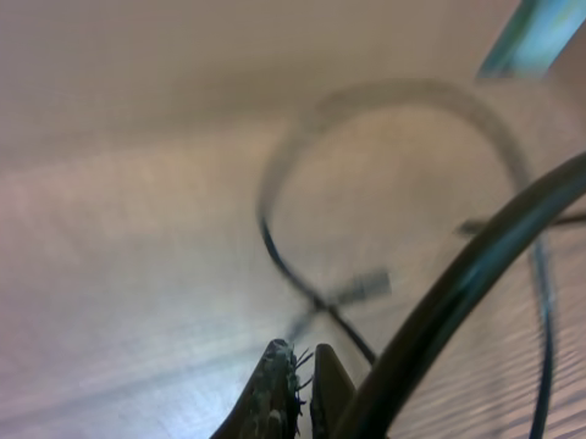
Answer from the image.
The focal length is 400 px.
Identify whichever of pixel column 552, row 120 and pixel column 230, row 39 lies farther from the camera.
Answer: pixel column 552, row 120
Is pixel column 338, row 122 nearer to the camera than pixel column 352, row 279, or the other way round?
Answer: pixel column 352, row 279
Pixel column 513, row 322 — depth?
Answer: 24.7 centimeters
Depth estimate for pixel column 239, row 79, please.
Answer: 28.1 centimeters
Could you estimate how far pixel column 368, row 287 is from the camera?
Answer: 25.4 centimeters
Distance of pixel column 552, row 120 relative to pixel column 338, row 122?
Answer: 19.3 centimeters
